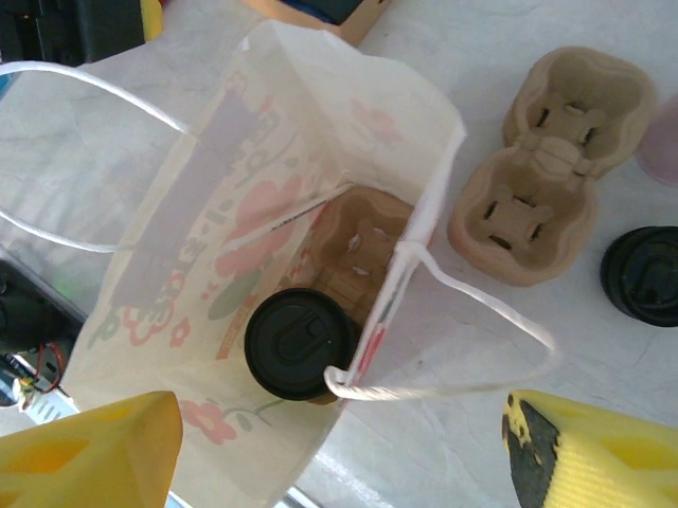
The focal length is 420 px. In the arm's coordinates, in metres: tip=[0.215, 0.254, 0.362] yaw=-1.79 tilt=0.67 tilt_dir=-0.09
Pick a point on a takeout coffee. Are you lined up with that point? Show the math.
Takeout coffee: at (299, 343)
Going straight down, the gripper lands at: (363, 376)
Gap right in the picture ≈ -0.057 m
Gap up in the picture ≈ 0.015 m
Picture right, in the arm's axes = (cos(yaw), sin(yaw)) = (cos(-1.79), sin(-1.79)) = (-0.217, -0.976)
Picture up, in the arm's axes = (-sin(yaw), cos(yaw)) = (0.976, -0.217)
Move = gap right × picture right + gap up × picture up = -0.057 × (-0.217, -0.976) + 0.015 × (0.976, -0.217) = (0.027, 0.052) m
Goal = tip + move = (0.215, 0.254) + (0.027, 0.052) = (0.242, 0.306) m
Length of the move = √(0.027² + 0.052²) = 0.059 m
Lined up (within 0.02 m)? 0.059 ≥ 0.02, so no
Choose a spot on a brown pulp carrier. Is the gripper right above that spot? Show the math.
Brown pulp carrier: at (359, 247)
Going straight down, the gripper lands at: (363, 376)
Gap right in the picture ≈ -0.014 m
Gap up in the picture ≈ 0.116 m
Picture right, in the arm's axes = (cos(yaw), sin(yaw)) = (cos(-1.79), sin(-1.79)) = (-0.217, -0.976)
Picture up, in the arm's axes = (-sin(yaw), cos(yaw)) = (0.976, -0.217)
Move = gap right × picture right + gap up × picture up = -0.014 × (-0.217, -0.976) + 0.116 × (0.976, -0.217) = (0.116, -0.012) m
Goal = tip + move = (0.215, 0.254) + (0.116, -0.012) = (0.331, 0.242) m
Length of the move = √(0.116² + (-0.012)²) = 0.117 m
Lined up (within 0.02 m)? 0.117 ≥ 0.02, so no
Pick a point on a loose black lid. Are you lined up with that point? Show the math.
Loose black lid: at (645, 275)
Going straight down, the gripper lands at: (363, 376)
Gap right in the picture ≈ 0.252 m
Gap up in the picture ≈ 0.072 m
Picture right, in the arm's axes = (cos(yaw), sin(yaw)) = (cos(-1.79), sin(-1.79)) = (-0.217, -0.976)
Picture up, in the arm's axes = (-sin(yaw), cos(yaw)) = (0.976, -0.217)
Move = gap right × picture right + gap up × picture up = 0.252 × (-0.217, -0.976) + 0.072 × (0.976, -0.217) = (0.016, -0.262) m
Goal = tip + move = (0.215, 0.254) + (0.016, -0.262) = (0.231, -0.008) m
Length of the move = √(0.016² + (-0.262)²) = 0.262 m
Lined up (within 0.02 m)? 0.262 ≥ 0.02, so no
